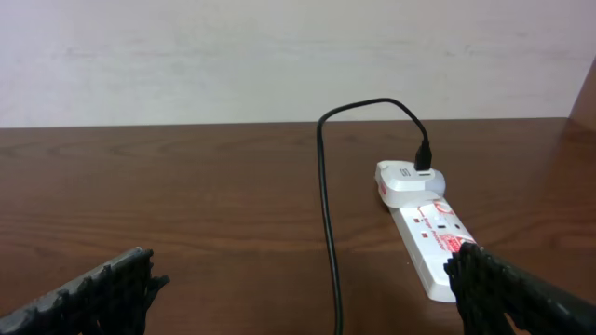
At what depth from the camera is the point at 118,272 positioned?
0.077 m

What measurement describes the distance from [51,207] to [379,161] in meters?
0.464

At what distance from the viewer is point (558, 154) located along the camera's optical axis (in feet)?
1.528

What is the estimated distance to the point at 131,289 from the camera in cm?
7.9

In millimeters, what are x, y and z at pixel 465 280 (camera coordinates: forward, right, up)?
(87, 49, -33)

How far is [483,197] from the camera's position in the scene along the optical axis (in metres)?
0.385

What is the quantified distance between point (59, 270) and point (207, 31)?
424 mm

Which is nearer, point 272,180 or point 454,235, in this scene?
point 454,235

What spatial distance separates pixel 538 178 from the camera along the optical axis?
1.356 feet

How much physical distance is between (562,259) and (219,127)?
547 millimetres

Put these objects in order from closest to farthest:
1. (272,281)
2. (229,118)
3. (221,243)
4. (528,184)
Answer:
(272,281) → (221,243) → (528,184) → (229,118)

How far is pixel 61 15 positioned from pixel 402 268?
26.01 inches

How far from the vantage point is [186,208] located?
15.27 inches

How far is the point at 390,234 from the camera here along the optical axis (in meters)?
0.334

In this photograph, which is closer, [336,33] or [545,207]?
[545,207]

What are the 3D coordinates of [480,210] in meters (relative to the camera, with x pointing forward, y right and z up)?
(0.365, 0.225, -0.055)

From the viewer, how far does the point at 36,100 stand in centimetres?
58.9

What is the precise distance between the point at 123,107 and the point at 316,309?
0.551m

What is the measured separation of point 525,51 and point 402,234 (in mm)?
485

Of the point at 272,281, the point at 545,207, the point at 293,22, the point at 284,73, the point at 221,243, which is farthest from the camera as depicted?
the point at 284,73

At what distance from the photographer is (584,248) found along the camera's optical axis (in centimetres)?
30.7

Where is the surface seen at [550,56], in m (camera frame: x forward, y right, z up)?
(0.563, 0.481, 0.206)

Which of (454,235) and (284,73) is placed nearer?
(454,235)
